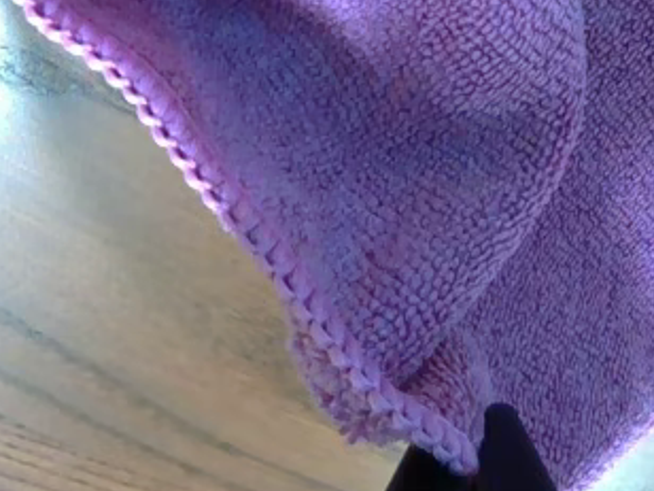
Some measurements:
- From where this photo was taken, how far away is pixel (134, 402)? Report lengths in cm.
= 16.8
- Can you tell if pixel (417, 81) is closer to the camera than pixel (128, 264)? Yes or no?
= Yes.
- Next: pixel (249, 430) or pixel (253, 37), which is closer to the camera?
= pixel (253, 37)
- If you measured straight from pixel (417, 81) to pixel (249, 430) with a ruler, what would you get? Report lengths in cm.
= 10.1
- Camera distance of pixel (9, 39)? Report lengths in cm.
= 11.8
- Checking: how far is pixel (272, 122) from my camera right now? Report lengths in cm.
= 11.6
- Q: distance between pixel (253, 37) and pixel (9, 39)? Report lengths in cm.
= 3.8
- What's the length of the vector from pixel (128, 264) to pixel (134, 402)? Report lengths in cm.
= 3.9
